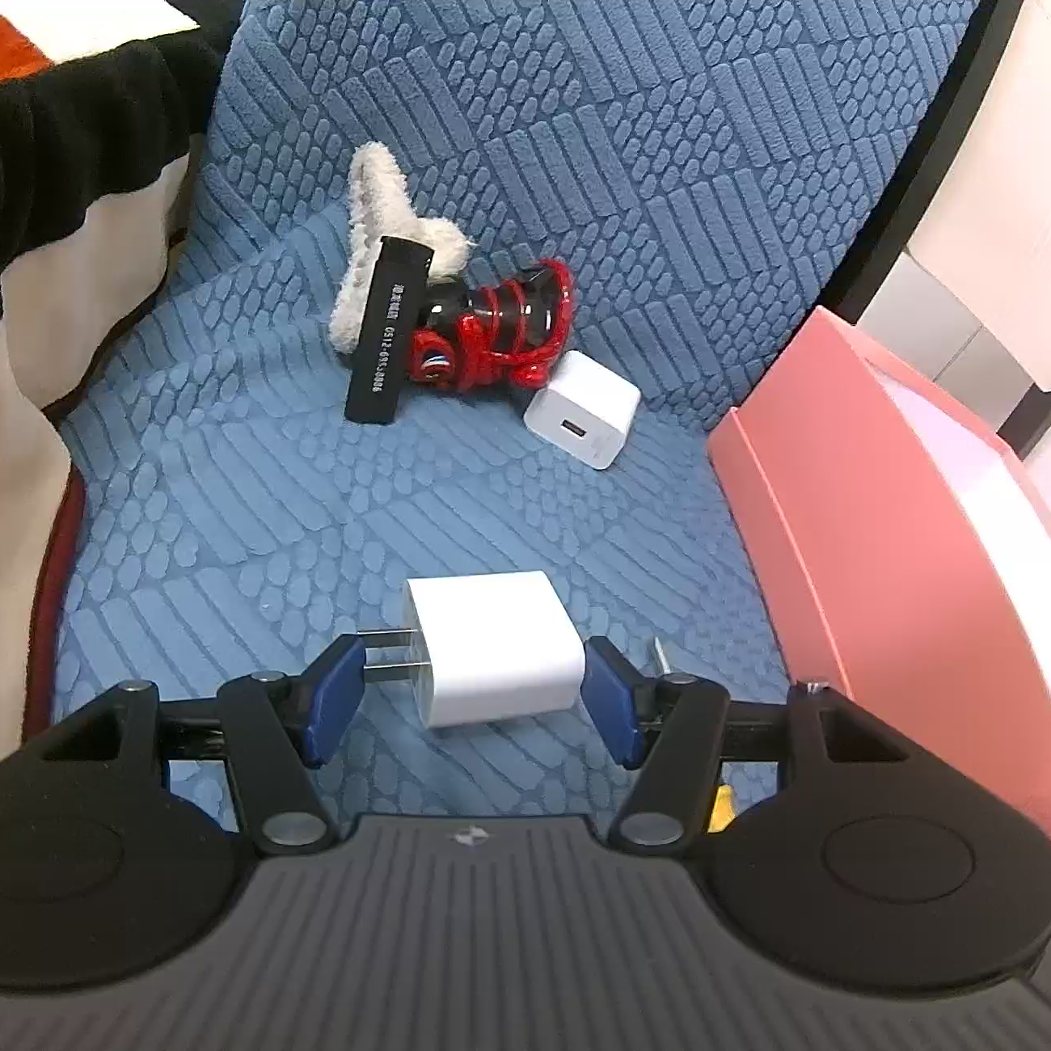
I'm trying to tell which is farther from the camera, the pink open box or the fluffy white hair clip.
The fluffy white hair clip, by depth.
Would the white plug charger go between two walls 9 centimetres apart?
yes
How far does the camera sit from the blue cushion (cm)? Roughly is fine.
About 23 centimetres from the camera.
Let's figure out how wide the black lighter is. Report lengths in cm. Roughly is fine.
About 2 centimetres across.
